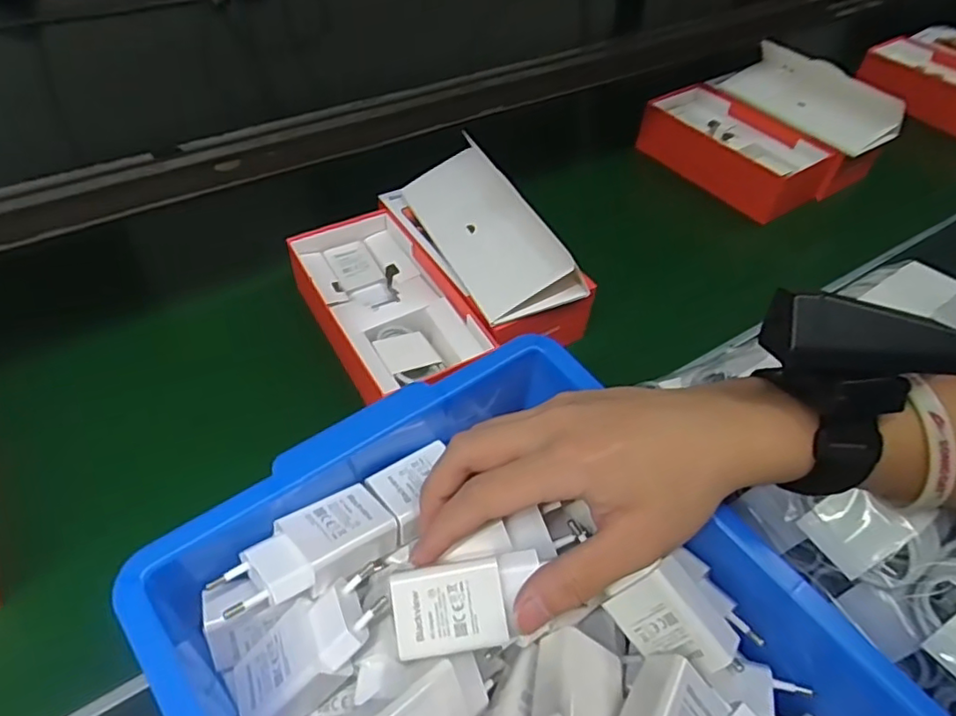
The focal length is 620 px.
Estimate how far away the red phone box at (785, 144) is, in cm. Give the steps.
Edges: (636, 145), (904, 103)
Real size ~ 28.1 cm
Size in pixels = sqrt((904 - 636)**2 + (145 - 103)**2) = 271 px
Depth = focal length * real size / size in pixels = 620 * 28.1 / 271 = 64.3 cm
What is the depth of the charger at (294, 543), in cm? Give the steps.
Edges: (206, 591), (386, 508)
Real size ~ 9.3 cm
Size in pixels = sqrt((386 - 206)**2 + (591 - 508)**2) = 198 px
Depth = focal length * real size / size in pixels = 620 * 9.3 / 198 = 29.1 cm
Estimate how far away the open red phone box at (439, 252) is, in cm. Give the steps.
Edges: (335, 355), (550, 227)
Real size ~ 19.0 cm
Size in pixels = sqrt((550 - 335)**2 + (355 - 227)**2) = 250 px
Depth = focal length * real size / size in pixels = 620 * 19.0 / 250 = 47.1 cm
